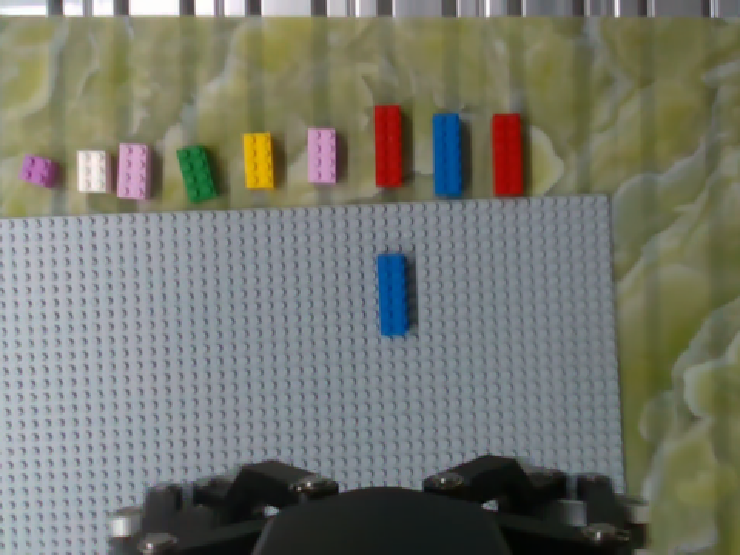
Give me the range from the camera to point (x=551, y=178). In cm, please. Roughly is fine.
41 cm
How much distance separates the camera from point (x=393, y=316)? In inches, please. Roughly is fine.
16 in
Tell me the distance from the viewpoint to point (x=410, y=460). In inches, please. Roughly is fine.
16 in
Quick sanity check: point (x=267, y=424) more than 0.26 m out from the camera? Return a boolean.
True
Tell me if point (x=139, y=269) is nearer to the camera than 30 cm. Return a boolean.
False
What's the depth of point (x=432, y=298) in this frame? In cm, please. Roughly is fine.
41 cm
